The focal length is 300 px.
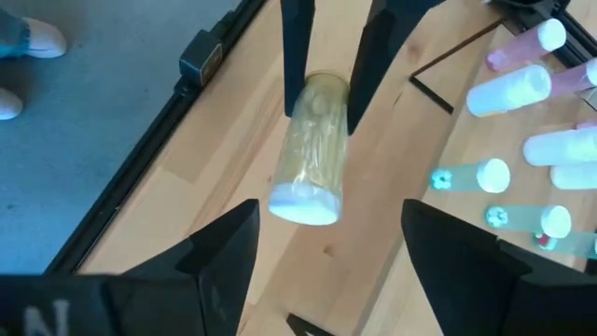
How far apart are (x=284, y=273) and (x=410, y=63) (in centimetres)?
36.7

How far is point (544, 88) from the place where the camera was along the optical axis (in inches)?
10.08

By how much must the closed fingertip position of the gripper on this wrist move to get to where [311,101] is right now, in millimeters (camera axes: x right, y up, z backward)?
(-4, 46, -18)

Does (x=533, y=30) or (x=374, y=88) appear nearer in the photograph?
(x=374, y=88)

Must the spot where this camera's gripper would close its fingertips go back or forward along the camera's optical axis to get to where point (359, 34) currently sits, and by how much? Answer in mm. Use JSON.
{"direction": "forward", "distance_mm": 59}

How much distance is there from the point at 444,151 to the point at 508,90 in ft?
0.245

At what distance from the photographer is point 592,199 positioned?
1.153 feet

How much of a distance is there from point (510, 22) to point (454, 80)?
18.0cm

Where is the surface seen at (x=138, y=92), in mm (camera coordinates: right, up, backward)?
(-576, 269, -1098)

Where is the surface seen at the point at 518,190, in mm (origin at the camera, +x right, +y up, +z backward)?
(236, -26, -319)

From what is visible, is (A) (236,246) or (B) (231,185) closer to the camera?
(A) (236,246)

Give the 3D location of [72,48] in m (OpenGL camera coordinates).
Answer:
(-0.787, 0.416, -1.051)

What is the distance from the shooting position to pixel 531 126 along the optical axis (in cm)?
33.5

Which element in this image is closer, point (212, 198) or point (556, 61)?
point (212, 198)

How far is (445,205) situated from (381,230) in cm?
15.1

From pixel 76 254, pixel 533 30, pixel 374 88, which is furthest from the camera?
pixel 76 254

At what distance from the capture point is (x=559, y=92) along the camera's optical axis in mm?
318

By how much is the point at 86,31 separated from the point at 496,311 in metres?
1.380

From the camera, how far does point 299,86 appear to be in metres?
0.132

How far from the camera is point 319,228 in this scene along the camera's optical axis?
0.401m

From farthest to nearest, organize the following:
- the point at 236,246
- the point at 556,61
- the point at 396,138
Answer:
the point at 556,61
the point at 396,138
the point at 236,246

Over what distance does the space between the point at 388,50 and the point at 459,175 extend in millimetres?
183

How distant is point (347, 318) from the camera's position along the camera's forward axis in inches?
15.72

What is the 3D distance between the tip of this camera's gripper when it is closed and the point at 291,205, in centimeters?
1.4

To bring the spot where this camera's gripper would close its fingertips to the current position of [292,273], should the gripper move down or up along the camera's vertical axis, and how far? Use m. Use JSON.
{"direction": "down", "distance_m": 0.116}

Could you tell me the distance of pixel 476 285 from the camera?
6.9cm

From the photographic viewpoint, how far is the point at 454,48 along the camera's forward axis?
503 mm
